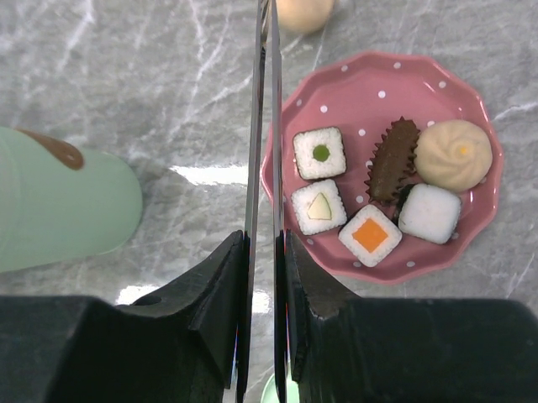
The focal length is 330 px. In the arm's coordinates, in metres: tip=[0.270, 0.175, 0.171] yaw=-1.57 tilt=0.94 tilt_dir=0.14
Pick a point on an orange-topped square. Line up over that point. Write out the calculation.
Orange-topped square: at (371, 235)
Spot straight below the gripper: (263, 240)
Error right in the image ≈ 0.059 m
Error up in the image ≈ -0.004 m
Image right, in the arm's axes = (cos(yaw), sin(yaw)) = (cos(-1.57), sin(-1.57)) = (0.001, -1.000)
Image up, in the arm's axes = (-sin(yaw), cos(yaw)) = (1.000, 0.001)
Move = error right × image right + error up × image up = 0.059 × (0.001, -1.000) + (-0.004) × (1.000, 0.001) = (-0.004, -0.059) m
Goal = tip + move = (0.270, 0.175) + (-0.004, -0.059) = (0.266, 0.116) m
Length of the move = √((-0.004)² + (-0.059)²) = 0.059 m
Lined up before the move (within 0.02 m)? 0.059 ≥ 0.02, so no
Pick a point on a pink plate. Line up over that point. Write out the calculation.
Pink plate: at (363, 92)
Spot straight below the gripper: (263, 240)
Error right in the image ≈ 0.056 m
Error up in the image ≈ 0.122 m
Image right, in the arm's axes = (cos(yaw), sin(yaw)) = (cos(-1.57), sin(-1.57)) = (0.001, -1.000)
Image up, in the arm's axes = (-sin(yaw), cos(yaw)) = (1.000, 0.001)
Move = error right × image right + error up × image up = 0.056 × (0.001, -1.000) + 0.122 × (1.000, 0.001) = (0.122, -0.056) m
Goal = tip + move = (0.270, 0.175) + (0.122, -0.056) = (0.392, 0.119) m
Length of the move = √(0.122² + (-0.056)²) = 0.134 m
Lined up before the move (within 0.02 m)? 0.134 ≥ 0.02, so no
